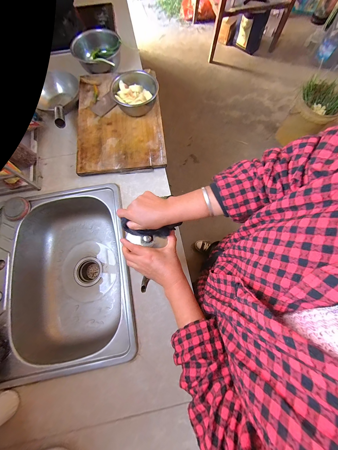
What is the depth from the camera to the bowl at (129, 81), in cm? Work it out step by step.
Edges: (110, 90), (158, 90)
Real span across the view: about 17.9 cm
Span in the image = 158 - 110 = 48 px
Focal length: about 170 px
Depth = focal length * real span / span in the image = 170 * 17.9 / 48 = 63.4 cm
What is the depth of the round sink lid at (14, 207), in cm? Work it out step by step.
Edges: (2, 208), (30, 208)
Real span across the view: about 9.5 cm
Span in the image = 30 - 2 = 28 px
Depth = focal length * real span / span in the image = 170 * 9.5 / 28 = 57.7 cm
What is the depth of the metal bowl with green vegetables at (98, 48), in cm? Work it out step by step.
Edges: (70, 50), (120, 50)
Real span across the view: about 20.8 cm
Span in the image = 120 - 70 = 50 px
Depth = focal length * real span / span in the image = 170 * 20.8 / 50 = 70.7 cm
